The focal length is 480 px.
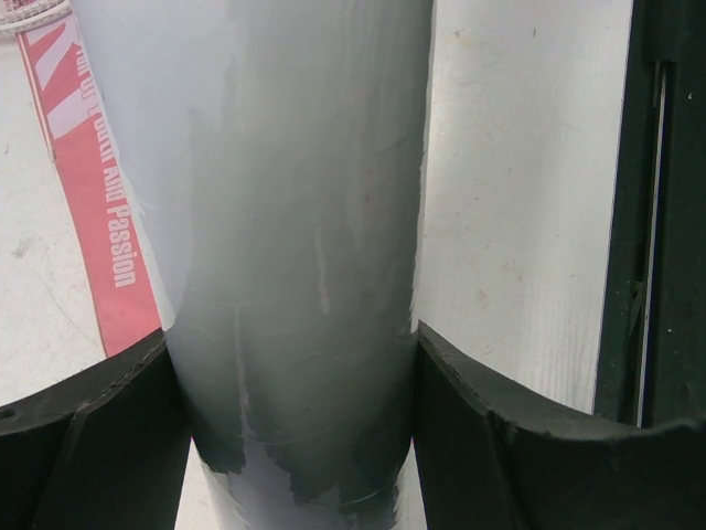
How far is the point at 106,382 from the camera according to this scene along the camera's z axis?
0.088 metres

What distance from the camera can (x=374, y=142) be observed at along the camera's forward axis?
7.8cm

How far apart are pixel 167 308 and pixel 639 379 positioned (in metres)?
0.273

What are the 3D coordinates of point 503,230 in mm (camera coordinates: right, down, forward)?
(94, -22, 306)

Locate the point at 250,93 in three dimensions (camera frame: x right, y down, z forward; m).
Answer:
(-0.015, -0.024, 0.067)

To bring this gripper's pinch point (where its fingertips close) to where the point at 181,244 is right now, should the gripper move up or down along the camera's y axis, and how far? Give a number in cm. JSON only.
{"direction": "up", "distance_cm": 2.2}

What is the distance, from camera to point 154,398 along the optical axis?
0.333 ft

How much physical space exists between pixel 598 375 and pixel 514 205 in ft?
0.363

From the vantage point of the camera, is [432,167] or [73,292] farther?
[73,292]

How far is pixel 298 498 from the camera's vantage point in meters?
0.110

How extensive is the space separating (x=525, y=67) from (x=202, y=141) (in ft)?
1.020

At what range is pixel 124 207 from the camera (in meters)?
0.361

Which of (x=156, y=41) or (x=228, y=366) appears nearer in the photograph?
(x=156, y=41)

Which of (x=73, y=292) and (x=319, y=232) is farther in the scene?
(x=73, y=292)

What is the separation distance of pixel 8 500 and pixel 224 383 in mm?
43

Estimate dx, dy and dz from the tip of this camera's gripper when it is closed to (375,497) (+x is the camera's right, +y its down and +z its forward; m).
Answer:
(0.022, 0.040, -0.028)

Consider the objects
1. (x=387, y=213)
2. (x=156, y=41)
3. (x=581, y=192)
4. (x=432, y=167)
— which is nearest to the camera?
(x=156, y=41)

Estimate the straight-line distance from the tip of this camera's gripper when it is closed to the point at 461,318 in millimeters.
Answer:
173

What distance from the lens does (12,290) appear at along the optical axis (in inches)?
14.89

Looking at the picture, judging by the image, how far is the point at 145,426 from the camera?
0.096 m

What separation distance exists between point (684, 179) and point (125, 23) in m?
0.318

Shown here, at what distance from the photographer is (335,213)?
0.260 feet

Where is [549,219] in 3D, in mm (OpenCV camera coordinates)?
(120, -28, 301)

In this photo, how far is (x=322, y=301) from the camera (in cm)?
8.6

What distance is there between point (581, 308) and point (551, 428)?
244mm

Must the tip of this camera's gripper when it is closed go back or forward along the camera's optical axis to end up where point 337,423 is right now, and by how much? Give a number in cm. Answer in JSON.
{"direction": "back", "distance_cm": 4.8}

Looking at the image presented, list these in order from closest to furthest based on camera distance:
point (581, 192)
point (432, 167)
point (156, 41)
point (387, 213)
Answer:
1. point (156, 41)
2. point (387, 213)
3. point (581, 192)
4. point (432, 167)
